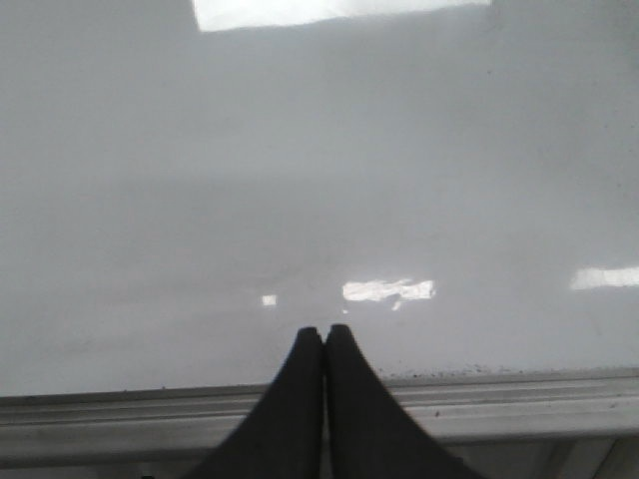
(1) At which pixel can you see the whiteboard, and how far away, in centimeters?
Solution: (319, 180), 16 cm
